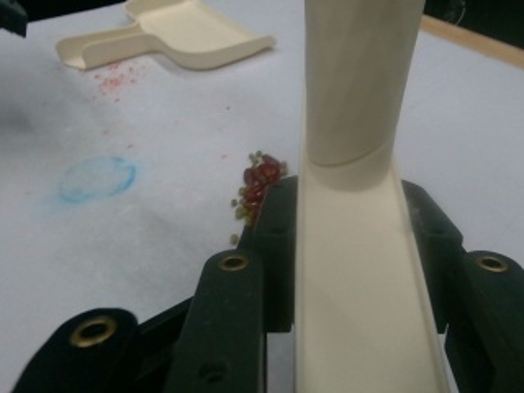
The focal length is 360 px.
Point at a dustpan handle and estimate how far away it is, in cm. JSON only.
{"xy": [89, 51], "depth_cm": 32.8}
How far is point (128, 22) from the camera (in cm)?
40.9
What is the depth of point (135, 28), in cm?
36.3
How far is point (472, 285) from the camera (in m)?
0.065
